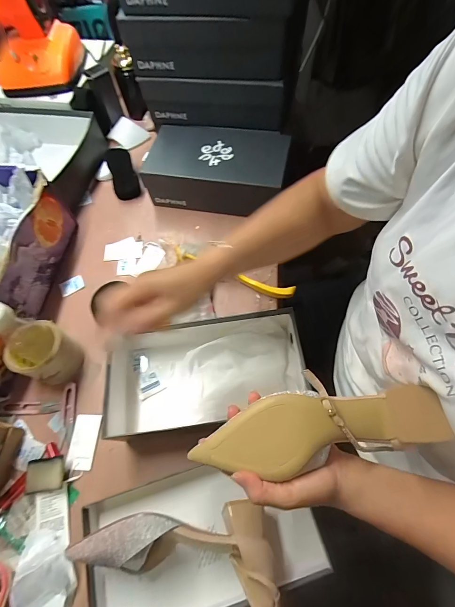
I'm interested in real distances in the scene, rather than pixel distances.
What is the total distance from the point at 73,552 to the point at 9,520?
0.144m

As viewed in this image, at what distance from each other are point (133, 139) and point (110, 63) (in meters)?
0.165

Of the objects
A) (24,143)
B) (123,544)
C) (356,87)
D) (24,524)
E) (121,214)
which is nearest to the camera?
(123,544)

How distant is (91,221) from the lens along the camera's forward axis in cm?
68.2

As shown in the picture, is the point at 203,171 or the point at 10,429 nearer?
the point at 10,429

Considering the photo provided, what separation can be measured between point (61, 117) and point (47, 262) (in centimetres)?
39.6

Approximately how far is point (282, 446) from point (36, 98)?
90.8 cm

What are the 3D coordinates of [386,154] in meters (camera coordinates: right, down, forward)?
(0.139, -0.130, 0.266)

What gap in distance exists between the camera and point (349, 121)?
1066 millimetres

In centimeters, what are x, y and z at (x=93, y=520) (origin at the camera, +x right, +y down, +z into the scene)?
(-18.5, 29.9, 41.9)

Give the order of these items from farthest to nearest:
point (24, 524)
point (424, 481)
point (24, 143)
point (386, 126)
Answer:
point (24, 143), point (24, 524), point (424, 481), point (386, 126)

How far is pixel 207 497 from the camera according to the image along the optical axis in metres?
0.442

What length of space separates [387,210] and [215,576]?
513 mm

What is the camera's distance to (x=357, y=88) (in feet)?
3.103

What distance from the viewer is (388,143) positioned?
0.263 meters

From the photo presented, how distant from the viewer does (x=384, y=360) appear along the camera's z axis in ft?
1.146

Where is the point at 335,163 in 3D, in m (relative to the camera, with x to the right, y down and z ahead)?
(0.123, -0.159, 0.343)

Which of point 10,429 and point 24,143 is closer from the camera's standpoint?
point 10,429

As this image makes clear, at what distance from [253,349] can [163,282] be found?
25.4 cm

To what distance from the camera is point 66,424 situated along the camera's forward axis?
1.636 feet

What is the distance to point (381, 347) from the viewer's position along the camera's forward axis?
0.352 metres

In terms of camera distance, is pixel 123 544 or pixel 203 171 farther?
pixel 203 171

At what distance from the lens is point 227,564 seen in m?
0.416
